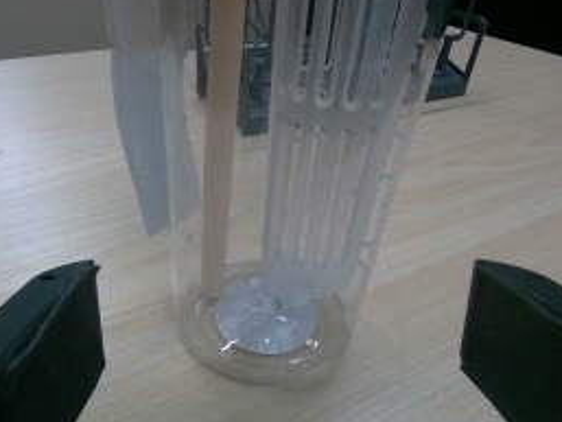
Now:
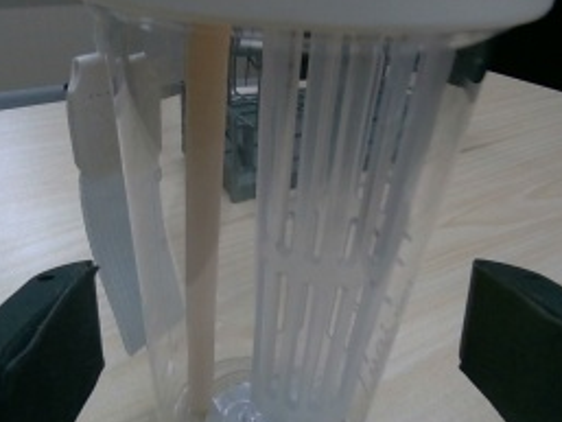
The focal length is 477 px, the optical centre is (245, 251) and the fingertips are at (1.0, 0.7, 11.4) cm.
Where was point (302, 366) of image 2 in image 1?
[307, 243]
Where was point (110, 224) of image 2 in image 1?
[138, 101]
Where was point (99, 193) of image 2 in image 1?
[132, 71]
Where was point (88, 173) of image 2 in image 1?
[122, 49]
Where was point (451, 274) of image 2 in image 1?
[449, 203]
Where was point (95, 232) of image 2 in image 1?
[124, 110]
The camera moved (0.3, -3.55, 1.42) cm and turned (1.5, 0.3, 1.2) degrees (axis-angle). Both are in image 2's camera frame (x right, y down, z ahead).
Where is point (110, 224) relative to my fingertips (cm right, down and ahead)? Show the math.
Same point in image 1: (138, 101)
Lens distortion: small
With the camera's turn undone = (138, 101) rotated by (-1.5, -0.3, -1.2) degrees = (133, 117)
Shift in y = 117 − 224 = -107 px
Pixels from centre = 117 − 251 = -134 px
Depth = (focal length × move down − pixels from centre × move ahead) ÷ shift = (477 × (-3.55) − (-134) × 1.42) ÷ (-107) = (-1693.35 − (-190.28)) ÷ (-107) = -1503.07 ÷ (-107) = 14.0 cm
Right of the camera = (x − centre x) × depth ÷ focal length = (110 − 245) × 14.0 ÷ 477 = -4.0 cm
Down from the camera = (y − centre y) × depth ÷ focal length = (224 − 251) × 14.0 ÷ 477 = -0.8 cm
Offset = (right, down, depth) − fingertips = (-4.0, -0.8, 14.0) − (1.0, 0.7, 11.4) = (-5.0, -1.5, 2.6) cm
Would the fingertips close on that exact spot? no
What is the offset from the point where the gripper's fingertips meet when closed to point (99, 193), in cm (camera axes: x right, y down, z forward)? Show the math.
Same point in image 1: (132, 71)
Lens distortion: small
With the camera's turn undone = (132, 71) rotated by (-1.5, -0.3, -1.2) degrees = (127, 87)
Shift in y = 87 − 193 = -106 px
Pixels from centre = 87 − 251 = -164 px
Depth = (focal length × move down − pixels from centre × move ahead) ÷ shift = (477 × (-3.55) − (-164) × 1.42) ÷ (-106) = (-1693.35 − (-232.88)) ÷ (-106) = -1460.47 ÷ (-106) = 13.8 cm
Right of the camera = (x − centre x) × depth ÷ focal length = (99 − 245) × 13.8 ÷ 477 = -4.2 cm
Down from the camera = (y − centre y) × depth ÷ focal length = (193 − 251) × 13.8 ÷ 477 = -1.7 cm
Offset = (right, down, depth) − fingertips = (-4.2, -1.7, 13.8) − (1.0, 0.7, 11.4) = (-5.2, -2.4, 2.4) cm
Would the fingertips close on that exact spot? no
